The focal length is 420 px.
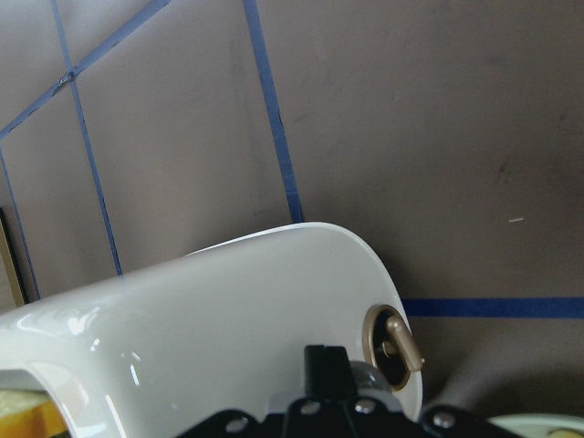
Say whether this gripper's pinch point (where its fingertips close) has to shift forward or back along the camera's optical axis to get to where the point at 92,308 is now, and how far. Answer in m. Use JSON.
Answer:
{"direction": "back", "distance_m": 0.019}

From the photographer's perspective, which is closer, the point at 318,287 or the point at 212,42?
the point at 318,287

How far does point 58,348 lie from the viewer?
5.32 inches

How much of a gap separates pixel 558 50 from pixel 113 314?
0.199 metres

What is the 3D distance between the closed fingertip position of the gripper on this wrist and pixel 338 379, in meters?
0.030

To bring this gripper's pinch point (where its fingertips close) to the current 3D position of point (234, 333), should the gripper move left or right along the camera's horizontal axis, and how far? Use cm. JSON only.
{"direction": "left", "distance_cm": 3.4}

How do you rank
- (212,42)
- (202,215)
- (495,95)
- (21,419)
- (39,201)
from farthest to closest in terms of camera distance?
(39,201) > (202,215) > (212,42) > (495,95) > (21,419)

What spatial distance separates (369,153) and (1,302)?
60.4 cm

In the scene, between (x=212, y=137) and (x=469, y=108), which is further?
(x=212, y=137)

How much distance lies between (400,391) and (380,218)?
0.090 m

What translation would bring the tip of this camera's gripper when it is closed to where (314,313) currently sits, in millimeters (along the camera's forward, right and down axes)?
(23, -3, -18)

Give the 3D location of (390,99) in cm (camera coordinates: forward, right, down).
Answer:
(22.1, 4.8, -6.1)

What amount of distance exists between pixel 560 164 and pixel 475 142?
36 millimetres

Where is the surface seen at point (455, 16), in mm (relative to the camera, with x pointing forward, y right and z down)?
(194, 73, -92)

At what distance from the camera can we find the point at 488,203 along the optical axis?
200 mm

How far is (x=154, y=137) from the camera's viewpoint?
35.2cm

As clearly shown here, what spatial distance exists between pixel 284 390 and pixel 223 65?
218 mm

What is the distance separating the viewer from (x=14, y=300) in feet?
1.975

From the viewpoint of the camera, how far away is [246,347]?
157mm

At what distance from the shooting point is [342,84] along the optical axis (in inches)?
9.28

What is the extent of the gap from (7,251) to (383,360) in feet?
2.020

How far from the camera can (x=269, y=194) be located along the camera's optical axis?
285 millimetres

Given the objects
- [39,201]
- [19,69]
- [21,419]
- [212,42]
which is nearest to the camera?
[21,419]

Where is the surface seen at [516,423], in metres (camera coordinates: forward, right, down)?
(0.189, 0.098, 0.094)

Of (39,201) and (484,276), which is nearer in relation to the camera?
(484,276)

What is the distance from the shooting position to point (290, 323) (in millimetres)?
173

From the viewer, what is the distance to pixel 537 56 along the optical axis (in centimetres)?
17.7
